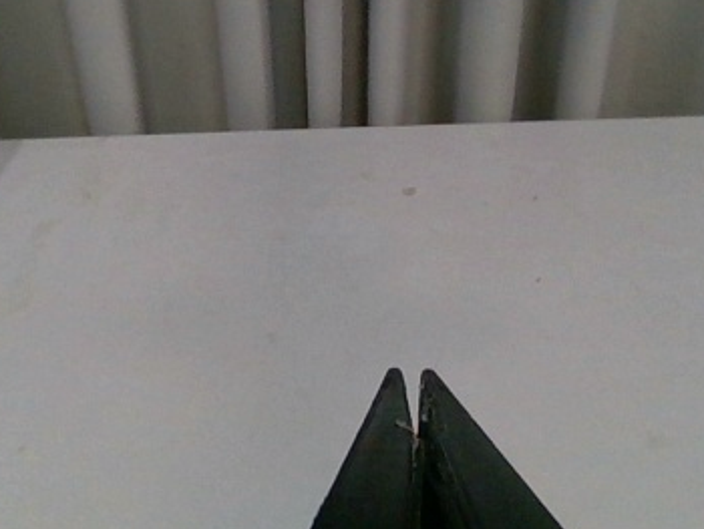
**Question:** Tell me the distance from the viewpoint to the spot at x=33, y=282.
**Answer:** The depth of the spot at x=33, y=282 is 0.431m.

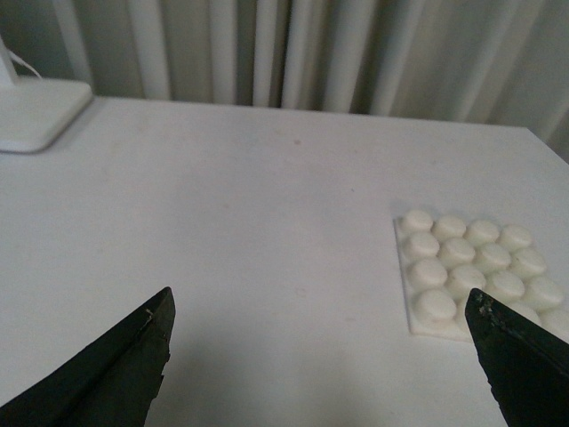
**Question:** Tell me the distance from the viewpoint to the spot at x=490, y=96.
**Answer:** The depth of the spot at x=490, y=96 is 0.611m.

